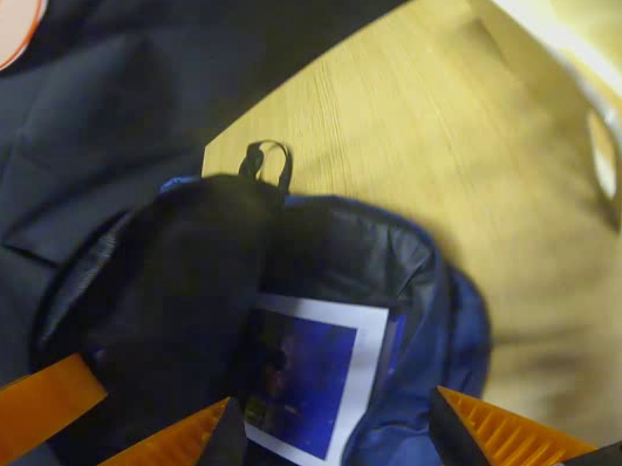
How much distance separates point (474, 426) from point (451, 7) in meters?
0.503

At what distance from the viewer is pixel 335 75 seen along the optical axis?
1.563ft

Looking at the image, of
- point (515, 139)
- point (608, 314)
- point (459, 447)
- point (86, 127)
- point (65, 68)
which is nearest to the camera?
point (459, 447)

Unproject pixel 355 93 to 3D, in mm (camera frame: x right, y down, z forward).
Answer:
(55, -199, 438)

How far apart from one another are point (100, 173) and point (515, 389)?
26.94 inches

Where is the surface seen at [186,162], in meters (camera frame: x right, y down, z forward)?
(-0.234, -0.152, 0.669)

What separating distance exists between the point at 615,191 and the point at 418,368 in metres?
0.181

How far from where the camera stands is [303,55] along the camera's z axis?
19.18 inches

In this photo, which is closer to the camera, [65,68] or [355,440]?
[355,440]

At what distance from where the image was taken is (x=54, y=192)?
560 millimetres

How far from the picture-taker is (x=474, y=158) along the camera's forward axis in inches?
11.74

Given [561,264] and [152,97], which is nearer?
[561,264]

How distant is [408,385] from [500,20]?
274 mm

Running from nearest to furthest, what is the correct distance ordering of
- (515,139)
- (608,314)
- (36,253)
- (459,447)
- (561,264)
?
(459,447)
(608,314)
(561,264)
(515,139)
(36,253)

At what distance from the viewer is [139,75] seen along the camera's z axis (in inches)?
17.20

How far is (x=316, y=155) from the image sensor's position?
1.450 ft

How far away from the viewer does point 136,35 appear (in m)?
0.366

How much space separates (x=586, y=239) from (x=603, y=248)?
0.016m

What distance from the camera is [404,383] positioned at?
216 millimetres

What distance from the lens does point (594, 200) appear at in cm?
21.5

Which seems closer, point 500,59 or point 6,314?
point 500,59

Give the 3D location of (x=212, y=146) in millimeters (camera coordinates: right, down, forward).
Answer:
(-179, -178, 650)

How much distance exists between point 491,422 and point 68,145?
64.6 cm
